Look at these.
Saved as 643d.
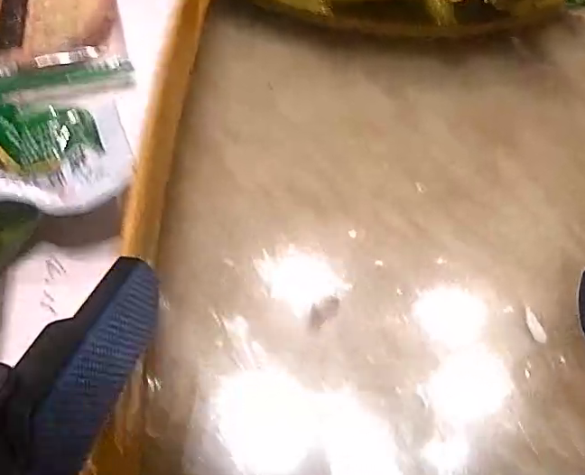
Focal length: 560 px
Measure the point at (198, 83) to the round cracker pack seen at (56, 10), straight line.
77 mm.
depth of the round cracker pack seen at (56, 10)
208 mm.
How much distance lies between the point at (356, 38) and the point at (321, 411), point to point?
185 mm.
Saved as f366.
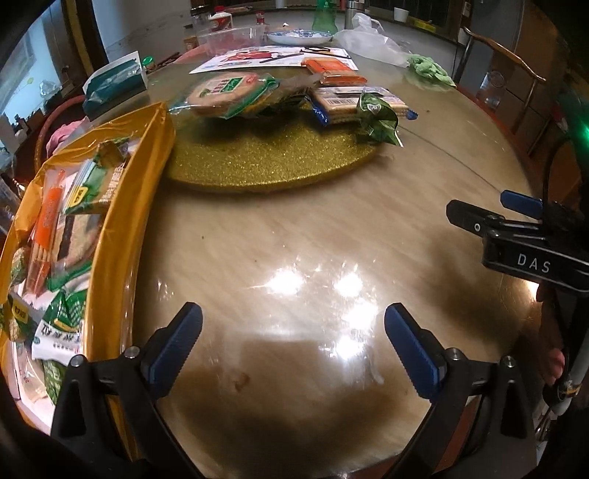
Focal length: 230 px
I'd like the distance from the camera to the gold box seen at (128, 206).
114 mm.
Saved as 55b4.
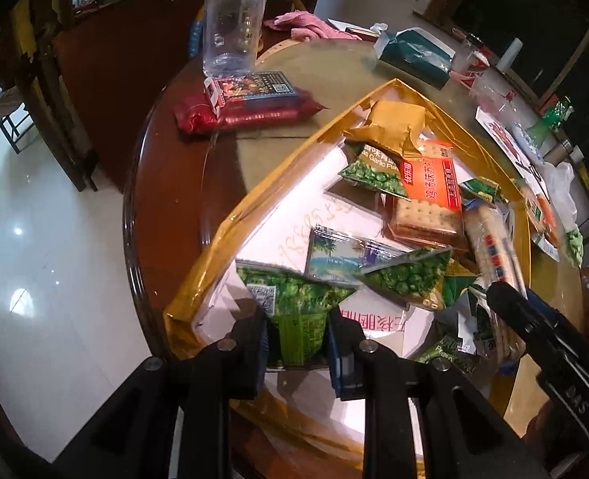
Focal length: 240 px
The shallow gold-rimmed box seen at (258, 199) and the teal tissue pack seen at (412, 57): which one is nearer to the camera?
The shallow gold-rimmed box.
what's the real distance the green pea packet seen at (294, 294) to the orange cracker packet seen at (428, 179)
148 mm.
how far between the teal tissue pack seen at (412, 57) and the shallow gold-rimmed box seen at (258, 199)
427 mm.
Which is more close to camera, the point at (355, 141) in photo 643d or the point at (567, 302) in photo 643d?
The point at (567, 302) in photo 643d.
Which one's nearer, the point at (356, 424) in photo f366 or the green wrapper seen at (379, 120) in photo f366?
The point at (356, 424) in photo f366.
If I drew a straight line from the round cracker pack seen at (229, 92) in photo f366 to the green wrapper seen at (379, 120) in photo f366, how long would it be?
142 mm.
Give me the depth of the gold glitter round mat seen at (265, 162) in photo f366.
185 mm.
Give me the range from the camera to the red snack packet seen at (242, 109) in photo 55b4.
215 mm.
